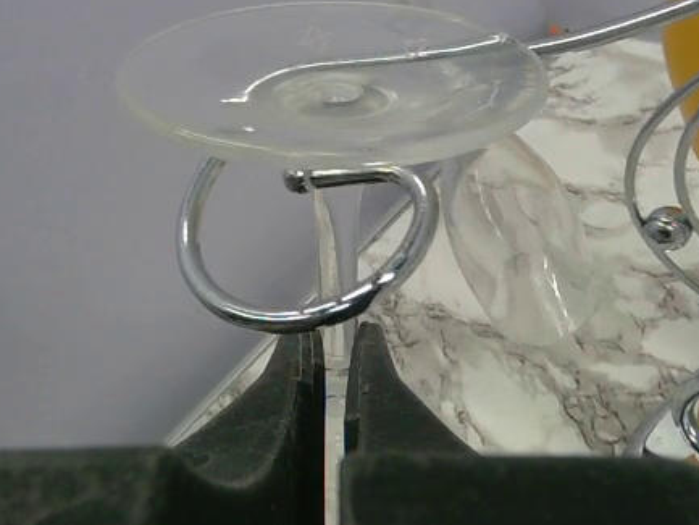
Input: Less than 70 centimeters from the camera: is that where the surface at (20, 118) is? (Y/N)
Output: Y
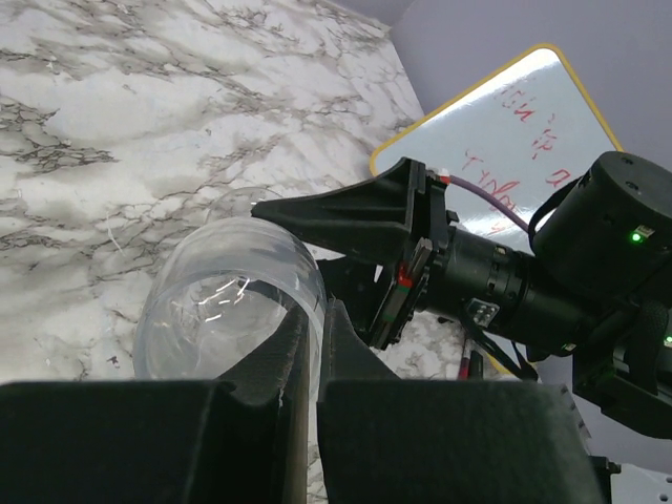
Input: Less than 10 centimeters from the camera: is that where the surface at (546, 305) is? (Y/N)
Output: N
